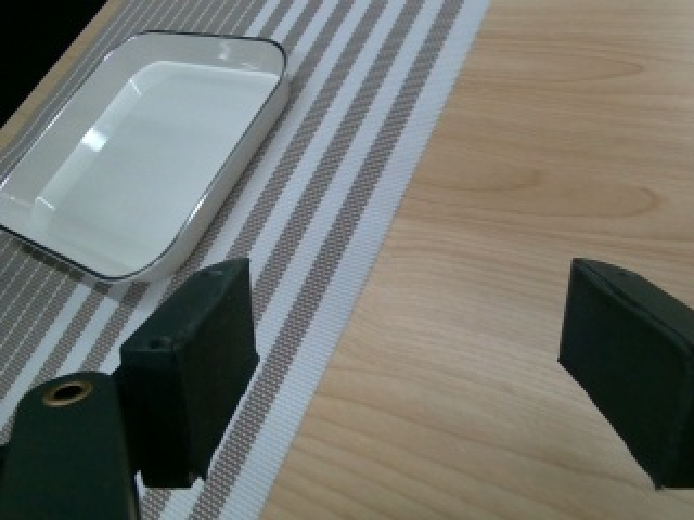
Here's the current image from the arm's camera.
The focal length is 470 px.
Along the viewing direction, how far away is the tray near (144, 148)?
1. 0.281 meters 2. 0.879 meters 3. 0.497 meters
1.
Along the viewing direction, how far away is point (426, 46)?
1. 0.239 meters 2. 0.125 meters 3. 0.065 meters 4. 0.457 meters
1.
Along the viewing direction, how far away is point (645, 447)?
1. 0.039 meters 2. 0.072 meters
2.
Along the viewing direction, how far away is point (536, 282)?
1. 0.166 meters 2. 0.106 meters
1.
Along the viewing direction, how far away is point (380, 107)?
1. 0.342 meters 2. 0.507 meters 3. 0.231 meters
3.
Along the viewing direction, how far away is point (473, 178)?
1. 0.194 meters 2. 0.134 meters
1.
